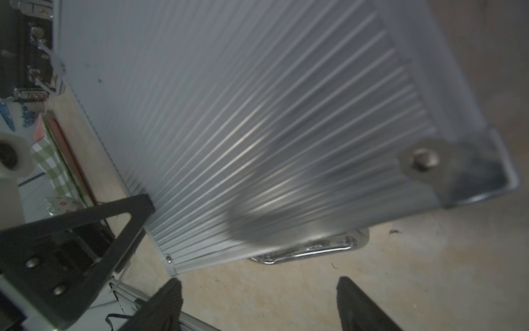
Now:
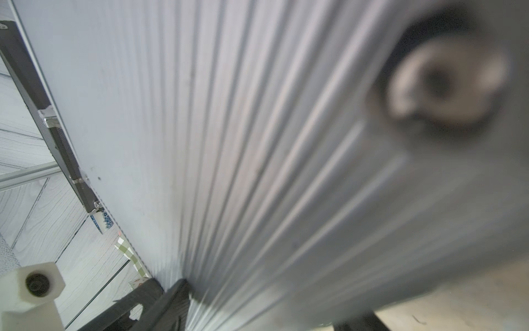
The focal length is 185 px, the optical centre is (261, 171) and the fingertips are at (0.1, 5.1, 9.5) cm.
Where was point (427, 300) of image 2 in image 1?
[343, 254]
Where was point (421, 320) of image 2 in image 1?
[335, 266]
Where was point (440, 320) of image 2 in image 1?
[347, 266]
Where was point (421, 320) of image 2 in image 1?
[335, 266]
